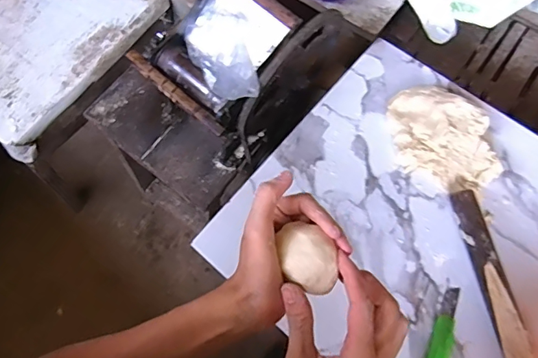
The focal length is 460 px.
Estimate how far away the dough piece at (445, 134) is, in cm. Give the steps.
Edge pixels: (395, 160), (500, 160)
Actual span: about 16.4 cm
Apparent span = 500 - 395 = 105 px
Depth = focal length * actual span / apparent span = 460 * 16.4 / 105 = 71.8 cm
